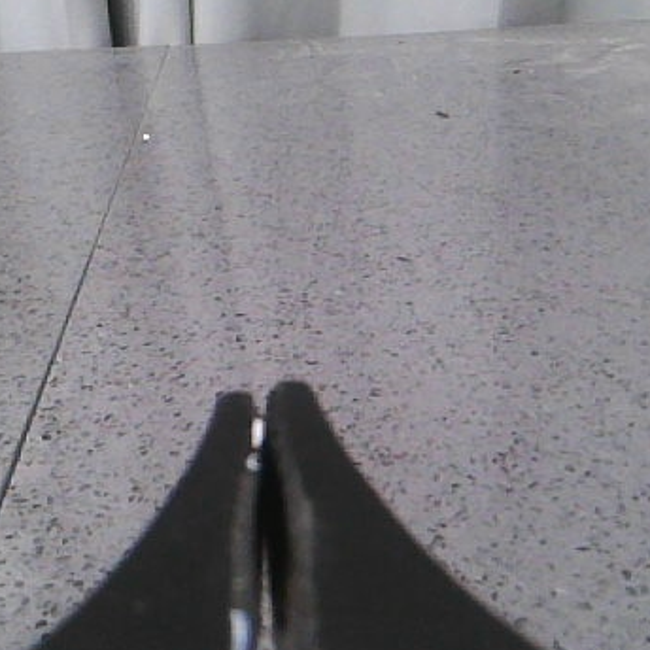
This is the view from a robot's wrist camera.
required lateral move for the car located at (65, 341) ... left
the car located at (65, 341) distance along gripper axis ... 18.1 centimeters
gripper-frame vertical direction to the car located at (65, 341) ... down
